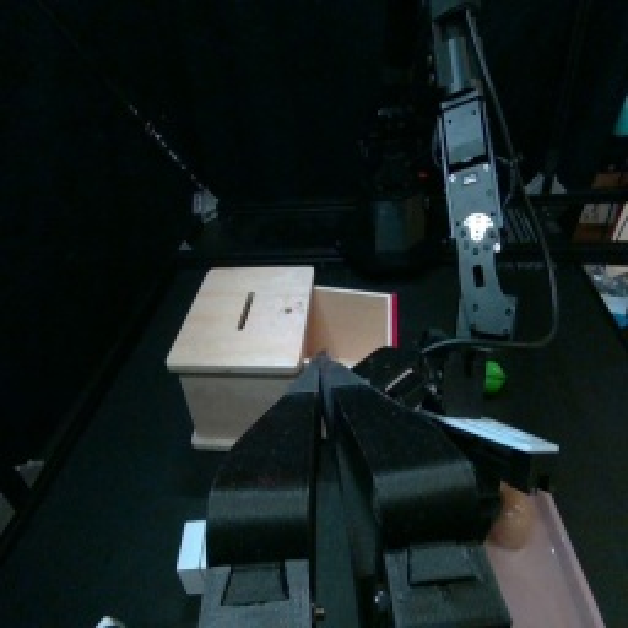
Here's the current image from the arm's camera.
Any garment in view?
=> no
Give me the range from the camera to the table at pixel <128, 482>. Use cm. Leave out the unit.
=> 47.9
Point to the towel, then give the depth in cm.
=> not in view
